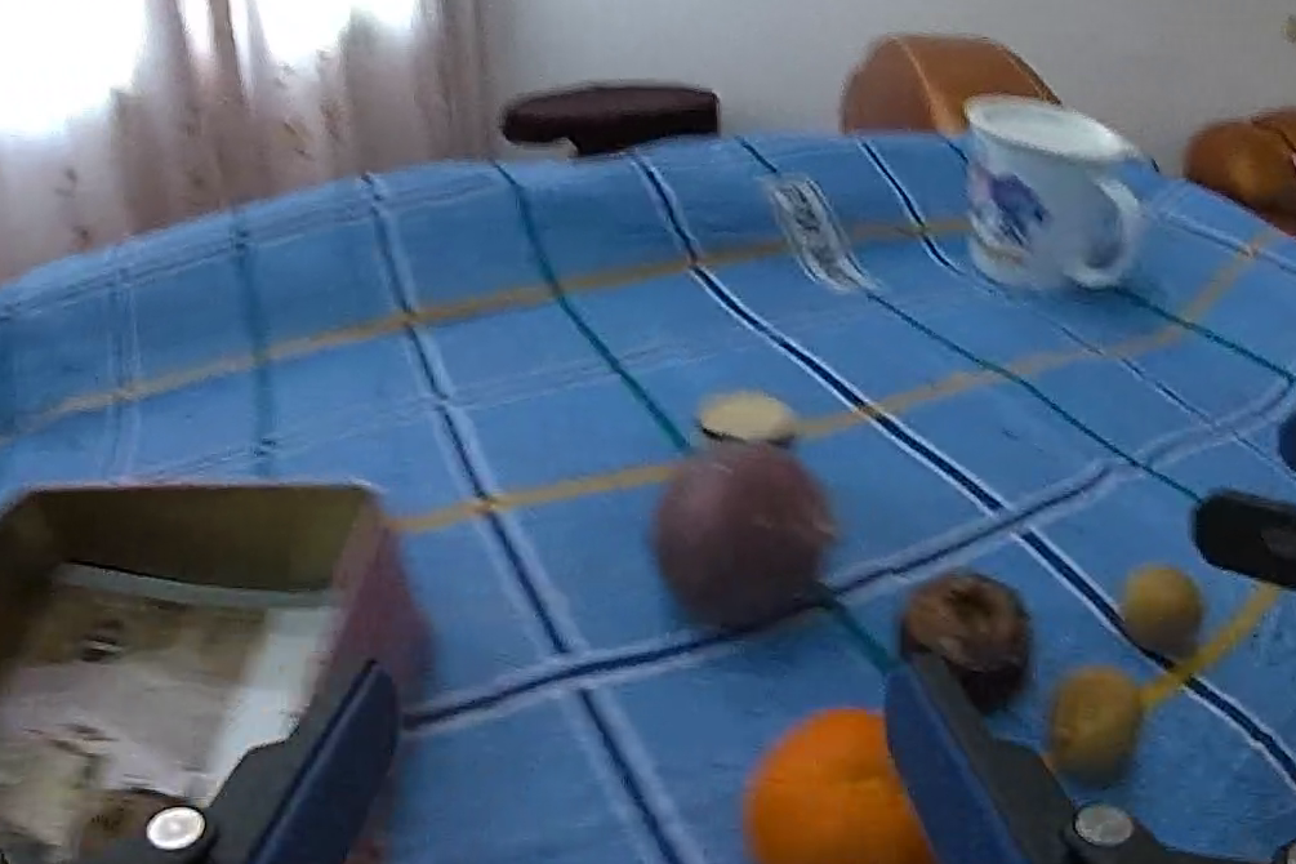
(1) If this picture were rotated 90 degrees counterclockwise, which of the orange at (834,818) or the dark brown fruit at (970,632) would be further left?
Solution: the dark brown fruit
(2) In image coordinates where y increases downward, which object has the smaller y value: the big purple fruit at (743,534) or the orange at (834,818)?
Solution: the big purple fruit
